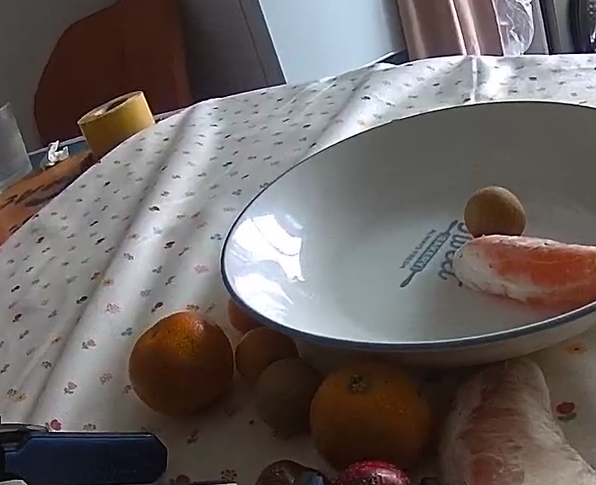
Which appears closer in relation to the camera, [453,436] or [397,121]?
[453,436]

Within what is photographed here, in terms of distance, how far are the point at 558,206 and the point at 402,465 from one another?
0.163m

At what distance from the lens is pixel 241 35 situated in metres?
1.151

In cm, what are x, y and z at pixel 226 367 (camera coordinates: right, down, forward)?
(-2.9, 4.9, 24.6)

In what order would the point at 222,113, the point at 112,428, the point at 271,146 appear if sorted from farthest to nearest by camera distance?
the point at 222,113, the point at 271,146, the point at 112,428

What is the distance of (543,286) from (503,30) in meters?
1.405

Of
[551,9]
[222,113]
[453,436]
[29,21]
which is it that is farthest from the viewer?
[551,9]

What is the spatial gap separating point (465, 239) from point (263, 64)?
936 mm

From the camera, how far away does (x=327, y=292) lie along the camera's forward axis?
283mm

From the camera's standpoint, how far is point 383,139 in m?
0.349

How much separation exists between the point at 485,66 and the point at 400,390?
0.411 metres

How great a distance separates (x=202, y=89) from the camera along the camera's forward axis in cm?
132.7

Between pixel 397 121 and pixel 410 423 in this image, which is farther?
pixel 397 121

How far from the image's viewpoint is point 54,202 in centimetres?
55.9

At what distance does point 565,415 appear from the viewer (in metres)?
0.188

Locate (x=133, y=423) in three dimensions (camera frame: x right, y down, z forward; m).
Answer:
(-0.073, 0.076, 0.258)

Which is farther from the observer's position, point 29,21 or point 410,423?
point 29,21

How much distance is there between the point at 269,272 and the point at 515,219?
0.110 metres

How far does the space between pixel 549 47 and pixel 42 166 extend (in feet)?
4.549

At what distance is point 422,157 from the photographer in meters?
0.340

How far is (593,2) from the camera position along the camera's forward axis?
1.656 m

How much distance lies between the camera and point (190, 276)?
35.2 centimetres

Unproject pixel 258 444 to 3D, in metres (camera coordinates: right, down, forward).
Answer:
(-0.016, 0.074, 0.224)
